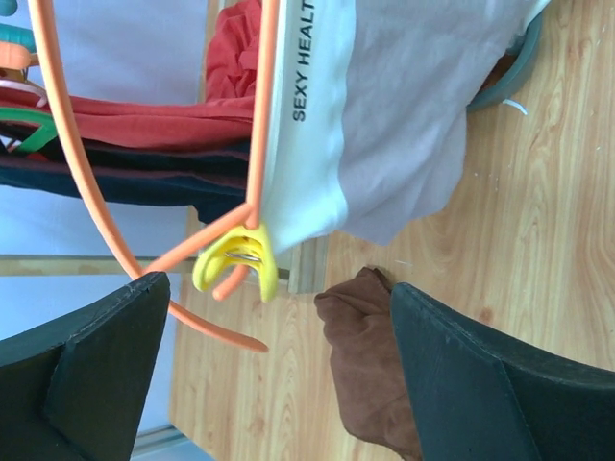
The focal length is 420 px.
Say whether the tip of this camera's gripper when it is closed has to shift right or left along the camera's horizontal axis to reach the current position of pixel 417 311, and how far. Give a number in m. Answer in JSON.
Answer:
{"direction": "right", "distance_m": 0.042}

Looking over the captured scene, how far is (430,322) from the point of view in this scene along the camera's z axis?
111mm

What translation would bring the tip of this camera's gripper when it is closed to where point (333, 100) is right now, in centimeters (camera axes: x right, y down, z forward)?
(2.4, -8.8, 7.0)

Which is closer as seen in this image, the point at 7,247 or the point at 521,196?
the point at 521,196

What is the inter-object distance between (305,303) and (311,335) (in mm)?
46

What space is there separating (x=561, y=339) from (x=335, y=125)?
299mm

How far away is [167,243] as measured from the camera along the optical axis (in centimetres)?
80.9

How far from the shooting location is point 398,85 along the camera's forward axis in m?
0.256

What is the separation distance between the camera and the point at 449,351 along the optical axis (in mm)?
98

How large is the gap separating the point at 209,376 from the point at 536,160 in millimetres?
611

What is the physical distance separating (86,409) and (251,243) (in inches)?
4.58

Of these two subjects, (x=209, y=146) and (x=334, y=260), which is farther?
(x=334, y=260)

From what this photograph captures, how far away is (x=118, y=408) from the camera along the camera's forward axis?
10.3 cm

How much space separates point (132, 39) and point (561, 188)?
0.709 meters

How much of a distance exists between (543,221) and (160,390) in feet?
2.431

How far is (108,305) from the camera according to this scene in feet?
0.345

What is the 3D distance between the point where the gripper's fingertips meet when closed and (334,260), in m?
0.410

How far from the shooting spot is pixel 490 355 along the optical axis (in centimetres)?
8.2

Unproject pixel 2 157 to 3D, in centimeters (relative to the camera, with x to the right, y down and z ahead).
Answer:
(-23.1, -5.5, 29.8)

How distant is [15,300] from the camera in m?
0.625

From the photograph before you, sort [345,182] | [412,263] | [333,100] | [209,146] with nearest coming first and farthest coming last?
[333,100] → [345,182] → [209,146] → [412,263]

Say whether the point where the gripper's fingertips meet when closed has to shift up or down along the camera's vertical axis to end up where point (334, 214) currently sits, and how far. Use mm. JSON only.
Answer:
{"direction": "up", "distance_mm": 29}

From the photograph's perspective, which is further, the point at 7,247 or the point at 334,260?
the point at 7,247

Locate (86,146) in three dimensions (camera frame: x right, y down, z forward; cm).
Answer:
(-18.0, -6.9, 32.6)

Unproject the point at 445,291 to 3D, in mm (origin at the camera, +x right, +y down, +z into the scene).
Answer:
(146, 65, 451)

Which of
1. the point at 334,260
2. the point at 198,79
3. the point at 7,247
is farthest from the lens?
the point at 198,79

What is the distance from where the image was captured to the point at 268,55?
0.184 metres
